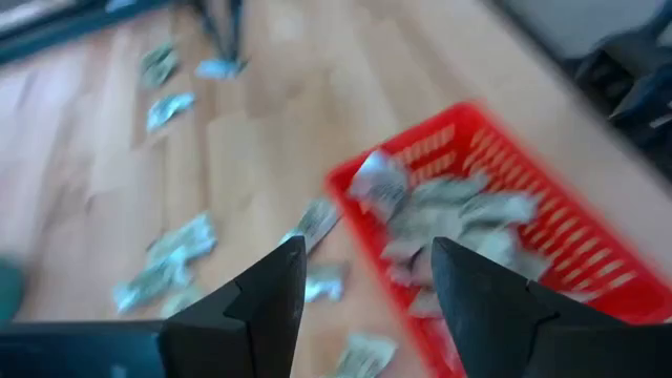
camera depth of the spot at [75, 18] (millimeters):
501
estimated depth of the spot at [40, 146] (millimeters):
391
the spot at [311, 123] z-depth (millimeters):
321
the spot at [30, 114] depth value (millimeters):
429
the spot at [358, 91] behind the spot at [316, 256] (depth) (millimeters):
78
